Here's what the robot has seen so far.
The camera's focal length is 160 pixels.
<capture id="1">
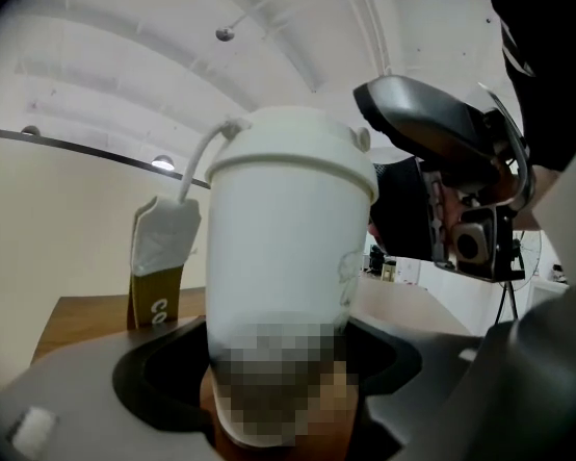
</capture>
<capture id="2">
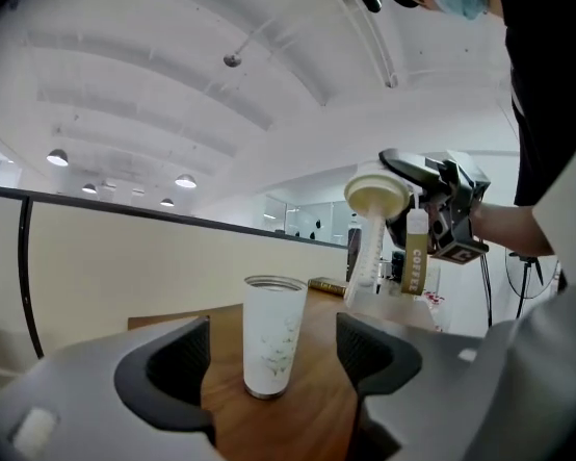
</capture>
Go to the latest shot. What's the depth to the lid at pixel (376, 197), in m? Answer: 0.174 meters.
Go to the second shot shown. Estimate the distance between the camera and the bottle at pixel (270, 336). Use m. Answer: 0.159 meters.
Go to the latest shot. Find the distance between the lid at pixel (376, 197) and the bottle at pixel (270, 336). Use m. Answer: 0.208 meters.
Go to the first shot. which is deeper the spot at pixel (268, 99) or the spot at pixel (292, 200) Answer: The spot at pixel (268, 99).
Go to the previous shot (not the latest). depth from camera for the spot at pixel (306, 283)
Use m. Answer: 0.069 meters.
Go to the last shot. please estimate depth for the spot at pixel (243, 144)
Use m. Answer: 3.845 meters.
